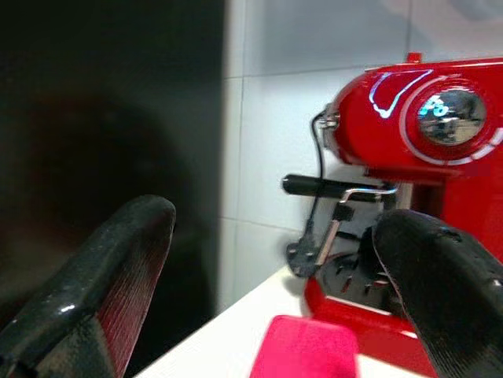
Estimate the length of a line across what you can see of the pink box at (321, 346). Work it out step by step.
Actual size ≈ 7.0 cm
Edges: (260, 346), (357, 346)
Size in pixels = 357 − 260 = 97 px
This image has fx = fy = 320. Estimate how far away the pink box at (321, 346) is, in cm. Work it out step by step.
Depth = focal length × actual size ÷ size in pixels = 320 × 7.0 ÷ 97 = 23.1 cm
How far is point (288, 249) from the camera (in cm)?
39.6
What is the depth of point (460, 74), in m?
0.252
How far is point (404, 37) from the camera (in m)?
0.470
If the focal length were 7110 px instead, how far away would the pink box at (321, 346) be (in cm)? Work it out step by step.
Depth = focal length × actual size ÷ size in pixels = 7110 × 7.0 ÷ 97 = 513.1 cm
